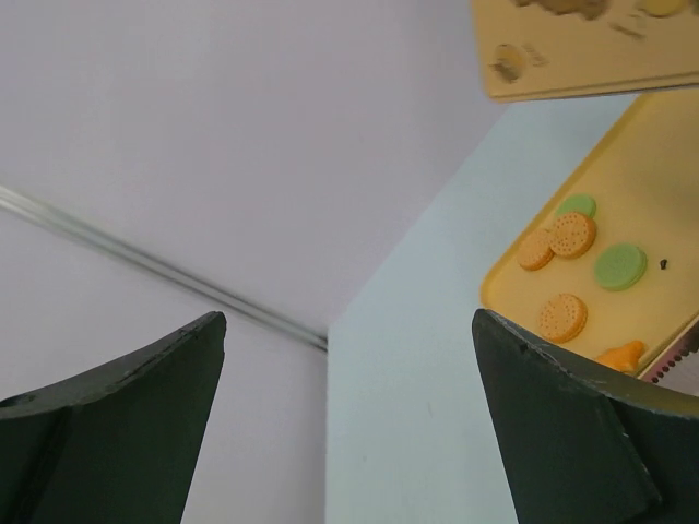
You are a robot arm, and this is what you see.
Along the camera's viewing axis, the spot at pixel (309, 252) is 840 mm out.
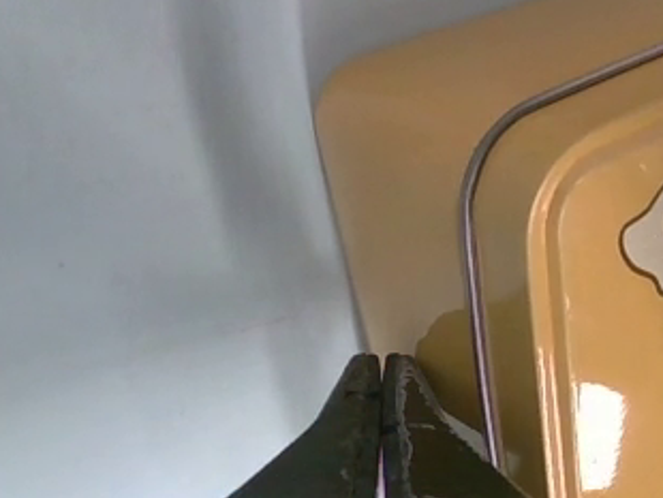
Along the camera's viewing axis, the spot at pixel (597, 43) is 127 mm out.
